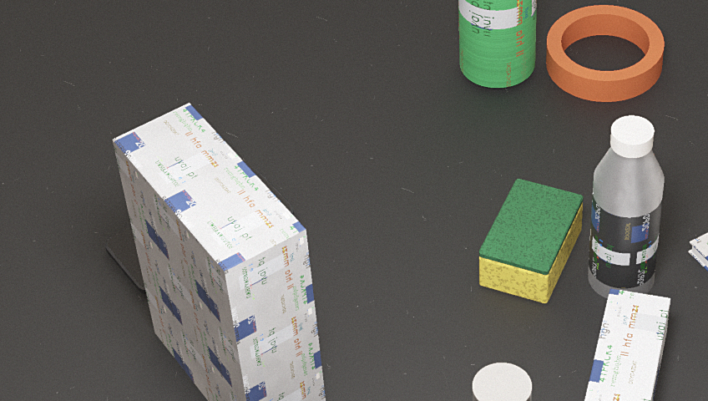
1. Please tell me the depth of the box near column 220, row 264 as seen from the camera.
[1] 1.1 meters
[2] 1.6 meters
[1]
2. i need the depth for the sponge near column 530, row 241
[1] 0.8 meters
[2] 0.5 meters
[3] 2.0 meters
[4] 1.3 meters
[4]
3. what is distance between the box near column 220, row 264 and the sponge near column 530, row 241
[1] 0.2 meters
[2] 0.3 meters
[2]
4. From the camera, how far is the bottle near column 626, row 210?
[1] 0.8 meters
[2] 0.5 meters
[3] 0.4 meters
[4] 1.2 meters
[4]
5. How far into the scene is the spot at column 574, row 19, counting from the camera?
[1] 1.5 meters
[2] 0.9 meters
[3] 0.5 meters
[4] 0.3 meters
[1]
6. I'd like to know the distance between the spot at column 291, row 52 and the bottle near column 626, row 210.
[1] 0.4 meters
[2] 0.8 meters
[1]
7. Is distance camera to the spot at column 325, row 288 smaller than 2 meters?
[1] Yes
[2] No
[1]
